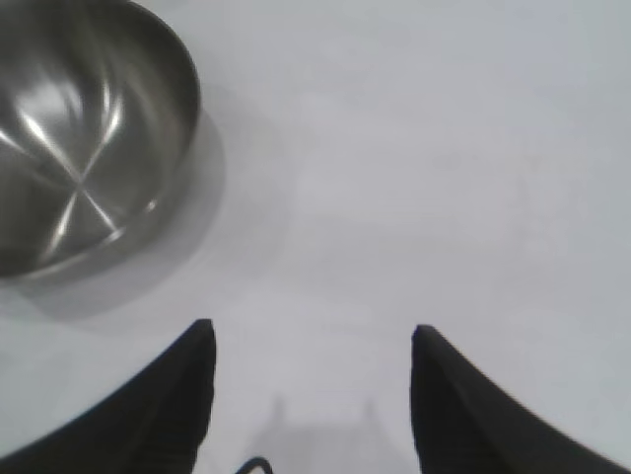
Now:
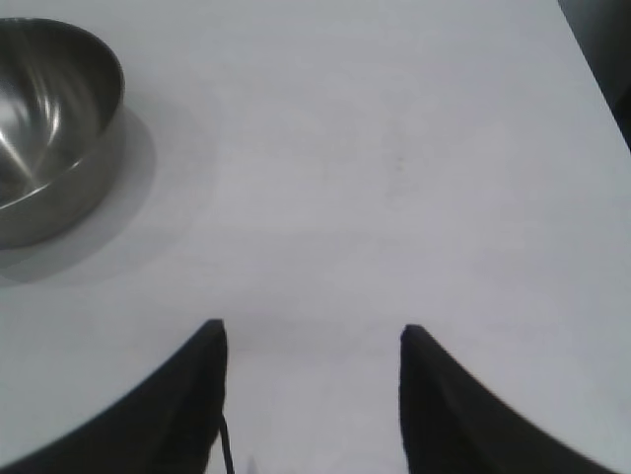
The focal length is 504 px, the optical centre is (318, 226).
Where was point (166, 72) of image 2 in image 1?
[249, 60]
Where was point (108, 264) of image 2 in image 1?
[158, 318]
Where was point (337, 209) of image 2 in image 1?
[431, 297]
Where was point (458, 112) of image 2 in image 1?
[607, 181]
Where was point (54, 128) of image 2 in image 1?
[114, 121]
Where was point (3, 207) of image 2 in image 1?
[41, 277]
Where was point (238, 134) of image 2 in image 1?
[324, 165]
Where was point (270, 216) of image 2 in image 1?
[349, 290]
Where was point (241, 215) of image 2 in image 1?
[314, 281]
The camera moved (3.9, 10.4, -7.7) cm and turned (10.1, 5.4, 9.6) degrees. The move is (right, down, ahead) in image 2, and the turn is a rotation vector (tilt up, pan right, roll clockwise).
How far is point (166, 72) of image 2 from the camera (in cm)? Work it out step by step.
Same point in image 1: (249, 60)
Lens distortion: small
Corrected for the turn = (249, 60) rotated by (-10.1, -5.4, -9.6) degrees = (185, 169)
Disparity in y = 169 - 72 = 97 px
Pixels from centre = 169 - 226 = -57 px
Depth = (focal length × move down - pixels from centre × move ahead) / disparity = (504 × 10.4 - (-57) × (-7.7)) / 97 = (5241.6 - 438.9) / 97 = 4802.7 / 97 = 49.5 cm
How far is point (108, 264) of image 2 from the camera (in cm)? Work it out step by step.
Same point in image 1: (158, 318)
Lens distortion: small
Corrected for the turn = (158, 318) rotated by (-10.1, -5.4, -9.6) degrees = (121, 451)
Disparity in y = 451 - 264 = 187 px
Pixels from centre = 451 - 226 = 225 px
Depth = (focal length × move down - pixels from centre × move ahead) / disparity = (504 × 10.4 - 225 × (-7.7)) / 187 = (5241.6 - (-1732.5)) / 187 = 6974.1 / 187 = 37.3 cm
